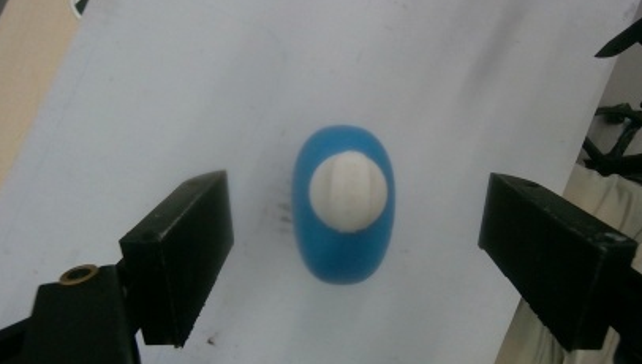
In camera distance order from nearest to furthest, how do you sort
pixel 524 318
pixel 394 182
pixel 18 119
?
1. pixel 394 182
2. pixel 18 119
3. pixel 524 318

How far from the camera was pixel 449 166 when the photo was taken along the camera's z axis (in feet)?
1.083

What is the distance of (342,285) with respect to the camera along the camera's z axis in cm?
32.4

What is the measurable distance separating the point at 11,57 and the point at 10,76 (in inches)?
0.78

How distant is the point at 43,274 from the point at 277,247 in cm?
22.4

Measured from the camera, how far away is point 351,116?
0.332 metres

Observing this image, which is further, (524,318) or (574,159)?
(524,318)

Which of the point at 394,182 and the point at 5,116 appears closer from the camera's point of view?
the point at 394,182

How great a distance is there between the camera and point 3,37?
0.353 meters

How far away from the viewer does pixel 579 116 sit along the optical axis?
33.2cm

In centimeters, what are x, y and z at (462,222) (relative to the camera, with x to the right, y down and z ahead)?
(13.6, 3.9, 32.8)

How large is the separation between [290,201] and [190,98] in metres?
0.139

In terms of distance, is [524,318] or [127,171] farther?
[524,318]

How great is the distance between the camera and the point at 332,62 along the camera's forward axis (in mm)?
334

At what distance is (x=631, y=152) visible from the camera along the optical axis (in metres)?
0.653

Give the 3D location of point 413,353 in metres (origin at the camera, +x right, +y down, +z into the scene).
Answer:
(0.087, 0.162, 0.322)

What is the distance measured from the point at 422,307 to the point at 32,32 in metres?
0.481

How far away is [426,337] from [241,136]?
0.852 feet

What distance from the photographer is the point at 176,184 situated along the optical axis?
328mm

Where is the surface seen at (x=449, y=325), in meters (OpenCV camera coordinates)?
(0.122, 0.136, 0.324)

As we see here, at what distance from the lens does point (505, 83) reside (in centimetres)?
33.3

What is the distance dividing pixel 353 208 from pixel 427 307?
23.5cm

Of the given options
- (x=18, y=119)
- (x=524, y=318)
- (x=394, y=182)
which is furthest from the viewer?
(x=524, y=318)
